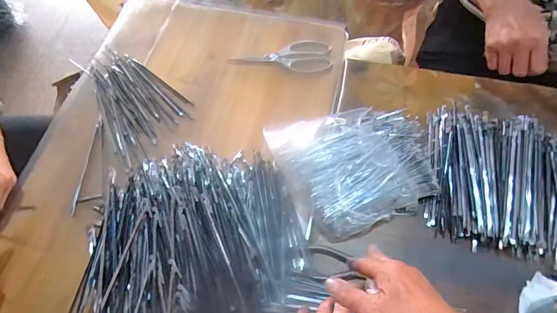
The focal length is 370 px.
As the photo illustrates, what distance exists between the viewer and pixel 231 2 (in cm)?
113.8

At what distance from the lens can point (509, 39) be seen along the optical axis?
58.3 cm

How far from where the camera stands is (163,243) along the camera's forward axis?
49.2 centimetres

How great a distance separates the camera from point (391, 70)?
709 millimetres

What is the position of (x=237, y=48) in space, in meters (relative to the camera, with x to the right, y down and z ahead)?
(-0.082, -0.215, 0.748)

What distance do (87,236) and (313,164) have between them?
1.178 feet

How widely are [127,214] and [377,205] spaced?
366 mm

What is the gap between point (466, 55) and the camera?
0.812 metres

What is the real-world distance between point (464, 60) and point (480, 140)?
1.006 ft

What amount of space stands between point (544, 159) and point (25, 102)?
1737 millimetres

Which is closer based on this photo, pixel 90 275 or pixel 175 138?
pixel 90 275

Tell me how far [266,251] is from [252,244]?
25 millimetres

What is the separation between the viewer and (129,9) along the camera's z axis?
2.685 feet

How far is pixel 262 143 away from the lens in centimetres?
64.5

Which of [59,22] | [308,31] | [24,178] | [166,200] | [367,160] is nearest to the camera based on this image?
[166,200]

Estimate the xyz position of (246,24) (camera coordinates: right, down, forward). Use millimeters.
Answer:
(-65, -271, 767)

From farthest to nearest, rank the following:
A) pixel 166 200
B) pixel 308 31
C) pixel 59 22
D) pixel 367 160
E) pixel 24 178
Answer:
pixel 59 22 > pixel 308 31 > pixel 24 178 > pixel 367 160 > pixel 166 200

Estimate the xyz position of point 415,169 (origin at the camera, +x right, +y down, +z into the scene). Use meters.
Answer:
(0.202, 0.020, 0.552)

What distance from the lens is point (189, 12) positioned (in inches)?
31.62

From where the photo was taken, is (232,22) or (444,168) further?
(232,22)

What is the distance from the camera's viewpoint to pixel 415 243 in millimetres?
560

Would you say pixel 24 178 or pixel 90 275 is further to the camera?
pixel 24 178

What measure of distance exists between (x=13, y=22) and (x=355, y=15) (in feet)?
5.143
